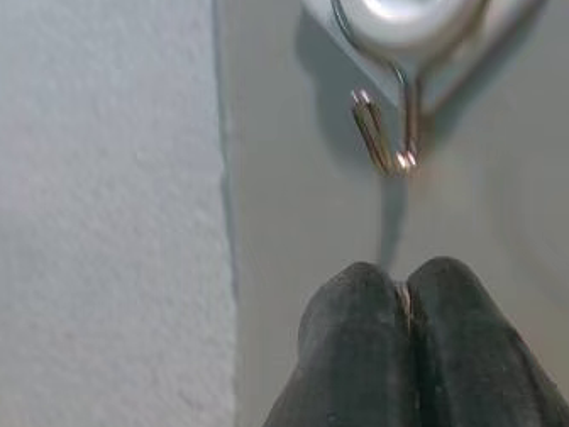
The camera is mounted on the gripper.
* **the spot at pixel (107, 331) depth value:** 0.181 meters
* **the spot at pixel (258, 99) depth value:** 0.145 meters
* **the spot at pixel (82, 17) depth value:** 0.179 meters
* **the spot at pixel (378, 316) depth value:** 0.078 meters
